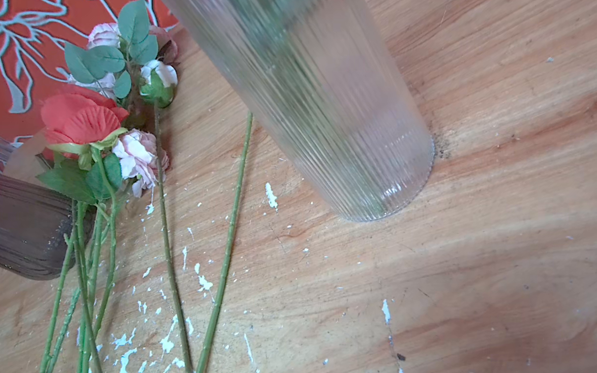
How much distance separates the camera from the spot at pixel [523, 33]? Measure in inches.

Approximately 8.9 in

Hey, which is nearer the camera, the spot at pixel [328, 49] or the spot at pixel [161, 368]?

The spot at pixel [328, 49]

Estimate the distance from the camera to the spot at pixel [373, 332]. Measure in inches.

Approximately 7.4 in

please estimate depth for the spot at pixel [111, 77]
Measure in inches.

Approximately 18.5 in

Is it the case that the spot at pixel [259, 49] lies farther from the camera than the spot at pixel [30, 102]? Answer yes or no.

No

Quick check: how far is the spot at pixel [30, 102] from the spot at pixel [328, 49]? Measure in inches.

Approximately 33.6 in

